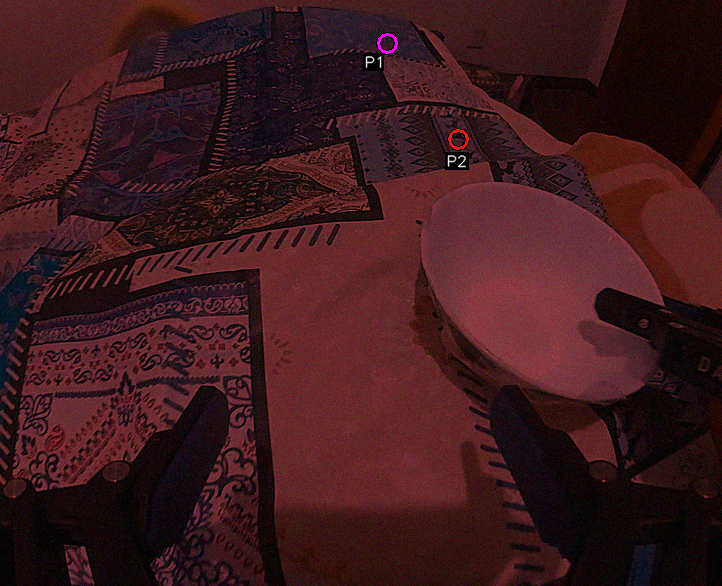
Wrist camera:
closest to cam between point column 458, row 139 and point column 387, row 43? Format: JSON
{"value": "point column 458, row 139"}
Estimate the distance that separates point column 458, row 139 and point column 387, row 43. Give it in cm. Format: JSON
{"value_cm": 25.2}
